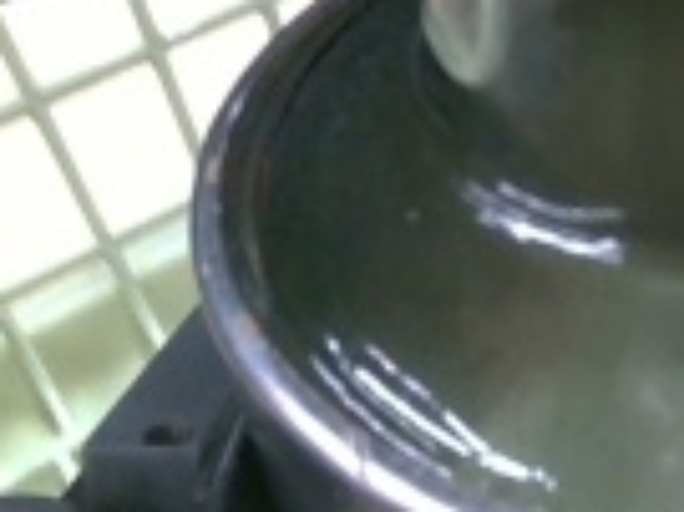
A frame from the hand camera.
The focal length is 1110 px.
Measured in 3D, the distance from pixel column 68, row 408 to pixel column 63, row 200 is 114 mm.
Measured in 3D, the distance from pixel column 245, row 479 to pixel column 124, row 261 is 205 mm.
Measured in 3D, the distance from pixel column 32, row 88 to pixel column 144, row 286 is 59 mm.
